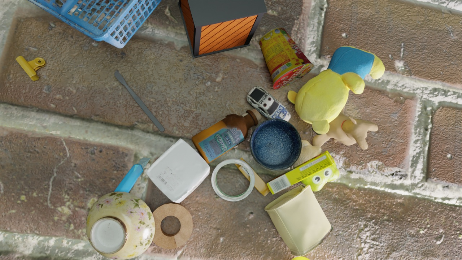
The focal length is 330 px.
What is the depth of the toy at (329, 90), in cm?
73.4
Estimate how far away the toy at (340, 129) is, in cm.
74.6
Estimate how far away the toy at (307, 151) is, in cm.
75.3
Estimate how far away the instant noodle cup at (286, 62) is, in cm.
75.2
